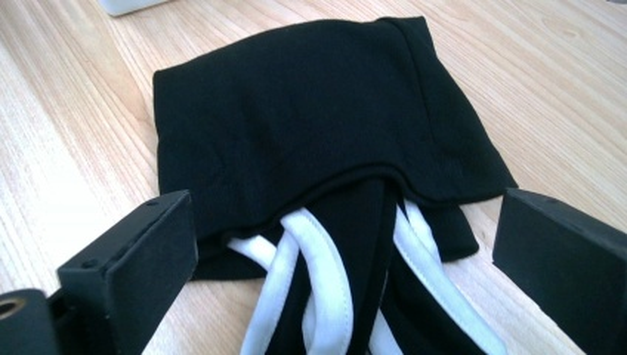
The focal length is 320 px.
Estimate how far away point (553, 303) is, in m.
0.07
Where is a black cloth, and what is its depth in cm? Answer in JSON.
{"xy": [321, 107], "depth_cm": 13.0}
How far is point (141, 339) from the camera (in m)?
0.06
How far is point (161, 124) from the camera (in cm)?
15.1
